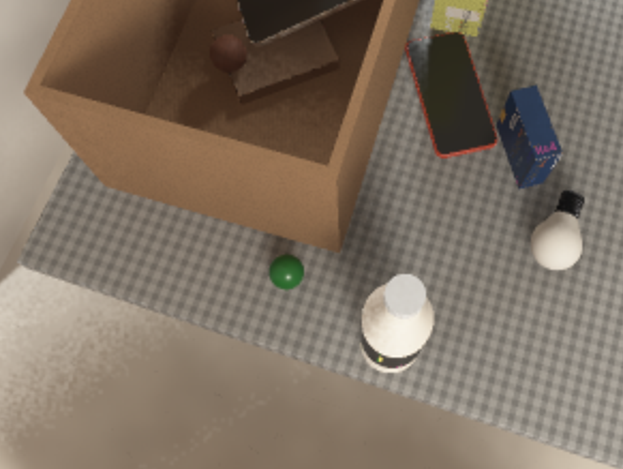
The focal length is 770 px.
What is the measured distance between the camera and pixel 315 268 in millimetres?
809

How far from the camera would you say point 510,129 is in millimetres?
794

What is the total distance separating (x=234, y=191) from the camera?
71.6 centimetres

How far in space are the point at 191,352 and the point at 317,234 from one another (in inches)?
27.43

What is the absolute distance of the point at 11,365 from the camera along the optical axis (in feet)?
4.625

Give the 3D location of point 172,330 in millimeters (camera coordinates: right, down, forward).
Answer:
(-241, 166, 1411)

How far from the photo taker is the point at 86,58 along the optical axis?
27.40 inches

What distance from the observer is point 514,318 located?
783 mm

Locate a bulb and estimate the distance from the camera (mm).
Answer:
(559, 234), 752 mm

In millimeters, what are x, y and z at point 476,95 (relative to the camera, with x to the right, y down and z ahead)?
(185, -156, 846)

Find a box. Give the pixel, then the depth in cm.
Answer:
(527, 138), 74.6 cm

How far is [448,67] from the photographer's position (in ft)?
2.813

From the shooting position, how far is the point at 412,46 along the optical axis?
34.15 inches
